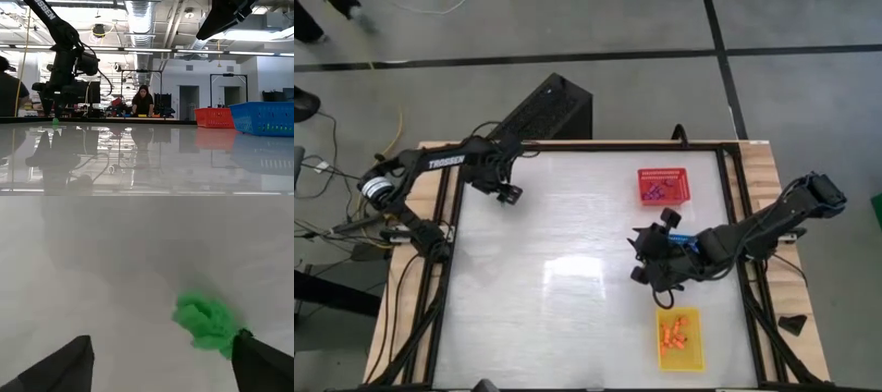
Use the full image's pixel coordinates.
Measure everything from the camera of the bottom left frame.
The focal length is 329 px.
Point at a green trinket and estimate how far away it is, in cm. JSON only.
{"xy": [220, 337], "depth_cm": 12.1}
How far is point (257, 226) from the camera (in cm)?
10.9
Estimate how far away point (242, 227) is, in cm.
10.9
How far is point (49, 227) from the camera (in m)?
0.11
